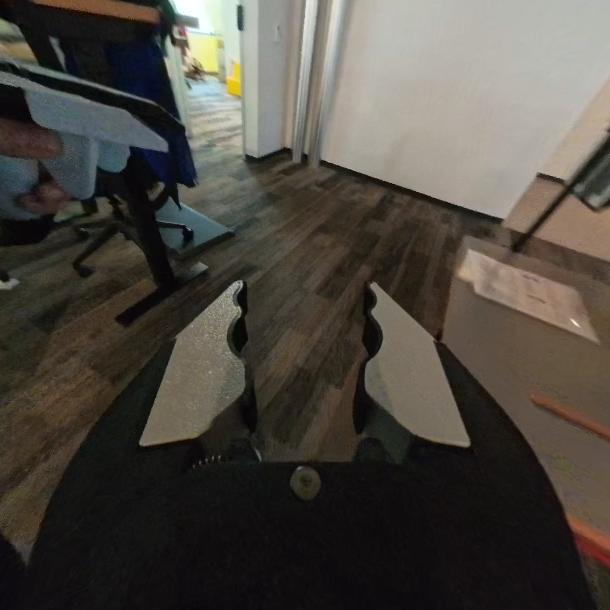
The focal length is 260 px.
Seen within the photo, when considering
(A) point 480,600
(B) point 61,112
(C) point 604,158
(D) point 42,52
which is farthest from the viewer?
(C) point 604,158

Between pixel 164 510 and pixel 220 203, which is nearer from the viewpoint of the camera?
pixel 164 510

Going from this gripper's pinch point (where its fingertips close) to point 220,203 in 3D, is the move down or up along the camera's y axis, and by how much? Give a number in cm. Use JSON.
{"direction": "up", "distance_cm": 86.3}

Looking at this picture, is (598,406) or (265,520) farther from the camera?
(598,406)

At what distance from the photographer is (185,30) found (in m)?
4.841

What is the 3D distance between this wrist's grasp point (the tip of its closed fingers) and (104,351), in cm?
136.2

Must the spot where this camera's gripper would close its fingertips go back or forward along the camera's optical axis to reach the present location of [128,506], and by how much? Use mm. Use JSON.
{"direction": "back", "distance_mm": 103}

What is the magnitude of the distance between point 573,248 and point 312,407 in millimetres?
3249

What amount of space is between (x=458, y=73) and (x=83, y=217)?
324.3 cm

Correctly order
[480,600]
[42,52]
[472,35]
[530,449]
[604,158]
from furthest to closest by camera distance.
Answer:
[472,35]
[604,158]
[42,52]
[530,449]
[480,600]

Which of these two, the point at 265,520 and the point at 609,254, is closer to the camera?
the point at 265,520

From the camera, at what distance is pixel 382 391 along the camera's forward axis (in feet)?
0.237

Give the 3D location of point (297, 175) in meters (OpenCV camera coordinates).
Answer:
(-0.090, -1.494, 2.946)

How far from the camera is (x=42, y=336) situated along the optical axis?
1.155 metres

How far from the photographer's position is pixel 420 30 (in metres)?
2.203

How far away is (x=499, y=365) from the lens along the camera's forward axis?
0.506 meters

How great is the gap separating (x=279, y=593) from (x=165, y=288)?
153.5cm

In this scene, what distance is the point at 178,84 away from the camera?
2.911 m

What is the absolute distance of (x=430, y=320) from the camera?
1.602 meters

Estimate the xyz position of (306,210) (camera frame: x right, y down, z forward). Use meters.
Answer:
(0.013, -0.885, 2.388)

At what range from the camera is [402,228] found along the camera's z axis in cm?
240.7

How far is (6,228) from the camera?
0.672 ft

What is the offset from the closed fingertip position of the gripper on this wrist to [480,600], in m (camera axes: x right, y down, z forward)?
(0.025, 0.057, -0.115)

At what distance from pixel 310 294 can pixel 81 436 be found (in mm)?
1205

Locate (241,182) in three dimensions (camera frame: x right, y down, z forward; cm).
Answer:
(-64.1, -123.5, 258.7)

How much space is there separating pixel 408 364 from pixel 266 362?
119.9cm

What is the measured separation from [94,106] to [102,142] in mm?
82
